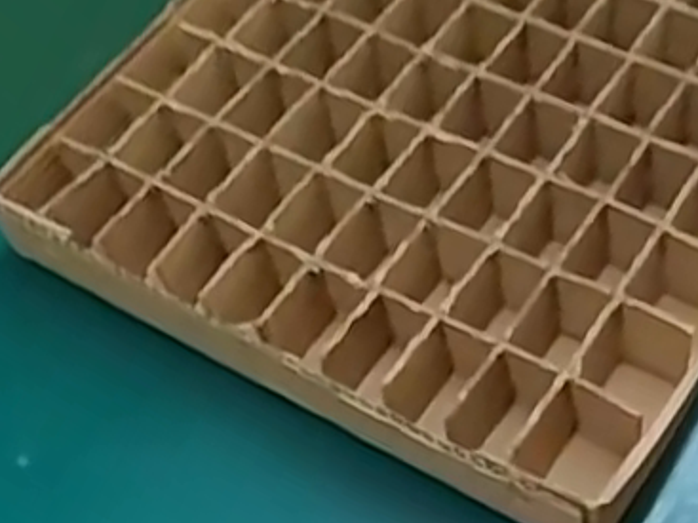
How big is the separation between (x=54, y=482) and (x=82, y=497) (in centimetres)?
1.3

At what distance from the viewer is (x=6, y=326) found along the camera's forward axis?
20.17 inches

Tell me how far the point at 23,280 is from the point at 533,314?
0.219 meters

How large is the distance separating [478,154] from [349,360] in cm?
10.0

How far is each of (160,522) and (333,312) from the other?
0.111 metres

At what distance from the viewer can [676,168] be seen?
48.7cm

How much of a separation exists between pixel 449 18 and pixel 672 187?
0.138 m

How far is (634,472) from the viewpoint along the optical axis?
0.395 meters

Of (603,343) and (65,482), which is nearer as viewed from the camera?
(603,343)

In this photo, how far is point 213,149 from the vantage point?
20.37 inches

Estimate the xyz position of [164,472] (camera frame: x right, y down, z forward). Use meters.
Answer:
(-0.075, 0.086, 0.494)

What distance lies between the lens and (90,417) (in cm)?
50.3

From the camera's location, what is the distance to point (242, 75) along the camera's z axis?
1.800 feet

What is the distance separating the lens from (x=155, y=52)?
55.3 cm

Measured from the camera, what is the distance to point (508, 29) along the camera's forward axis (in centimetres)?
54.9

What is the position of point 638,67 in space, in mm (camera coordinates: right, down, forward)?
(128, -86, 515)

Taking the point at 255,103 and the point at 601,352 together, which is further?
the point at 255,103

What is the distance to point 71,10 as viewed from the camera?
0.803 m

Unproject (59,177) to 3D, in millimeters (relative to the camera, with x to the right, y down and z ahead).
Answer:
(-124, -36, 527)

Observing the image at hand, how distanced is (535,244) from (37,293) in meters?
0.212
